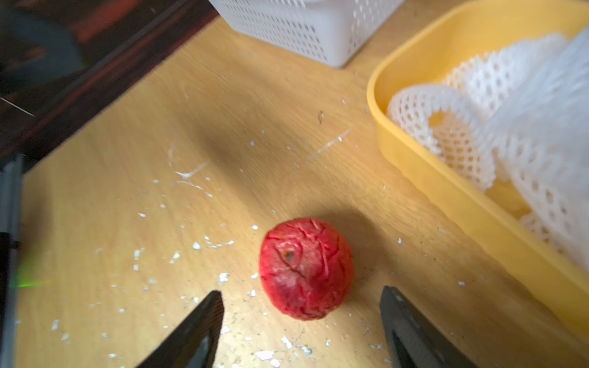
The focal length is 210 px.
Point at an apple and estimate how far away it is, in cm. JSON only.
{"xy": [305, 272], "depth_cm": 12.4}
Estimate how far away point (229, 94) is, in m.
0.332
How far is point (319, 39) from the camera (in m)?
0.250
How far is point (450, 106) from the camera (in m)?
0.144
